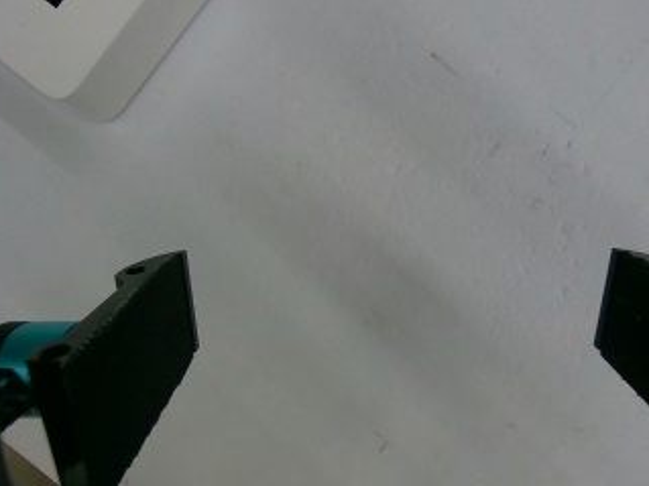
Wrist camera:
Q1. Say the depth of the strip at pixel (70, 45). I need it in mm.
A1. 157 millimeters

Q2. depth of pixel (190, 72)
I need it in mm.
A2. 183 millimeters

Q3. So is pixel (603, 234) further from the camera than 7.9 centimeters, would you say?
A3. yes

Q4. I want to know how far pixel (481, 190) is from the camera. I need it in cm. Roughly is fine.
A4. 17 centimeters

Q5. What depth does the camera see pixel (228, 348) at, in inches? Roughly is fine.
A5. 7 inches

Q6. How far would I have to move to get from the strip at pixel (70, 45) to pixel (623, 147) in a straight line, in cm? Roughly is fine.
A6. 21 centimeters

